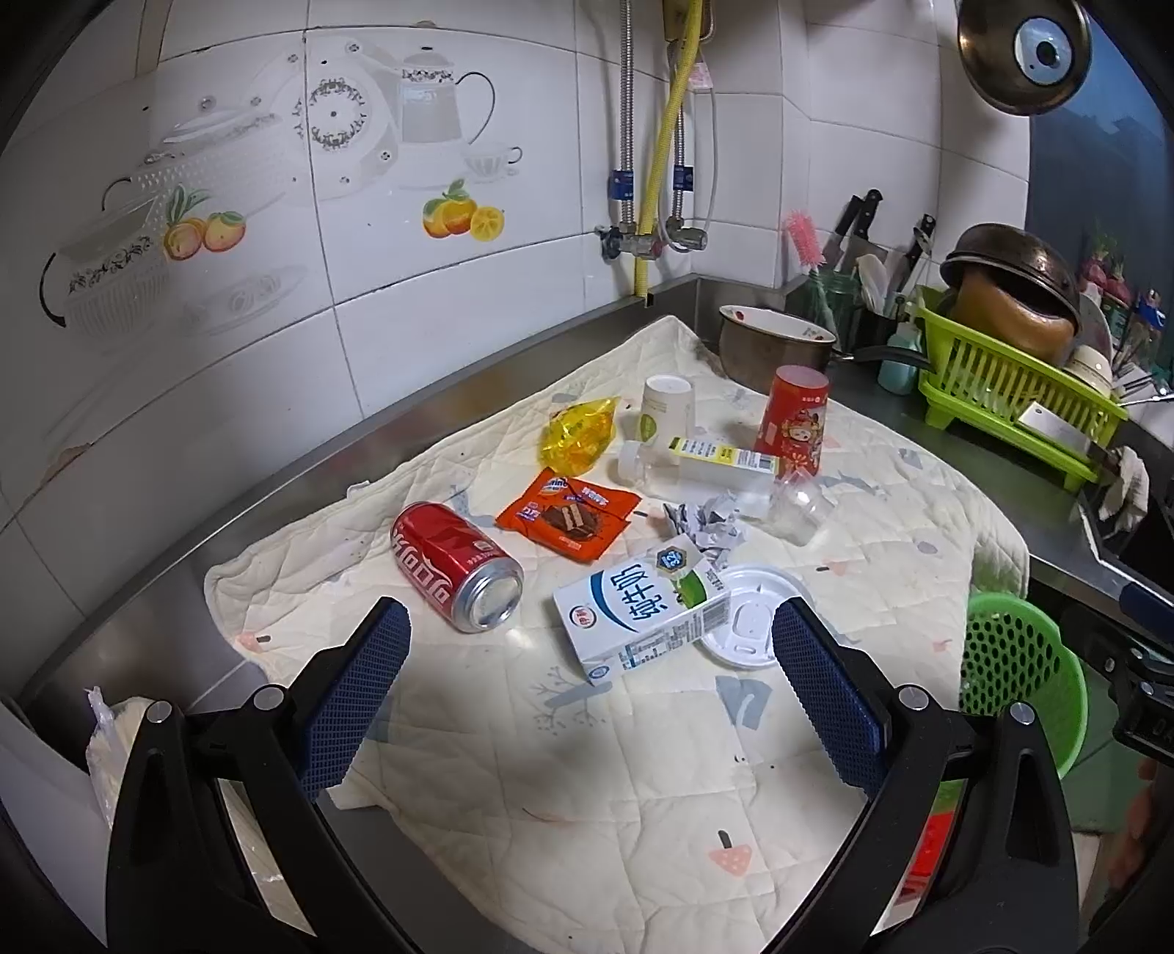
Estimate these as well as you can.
Operator: The orange snack wrapper seen at <577, 518> or the quilted cloth seen at <670, 806>: which one is nearer the camera?
A: the quilted cloth
B: the orange snack wrapper
Robot: A
Operator: From this photo, how wide is the orange snack wrapper seen at <577, 518>?
A: 173 mm
B: 97 mm
Robot: B
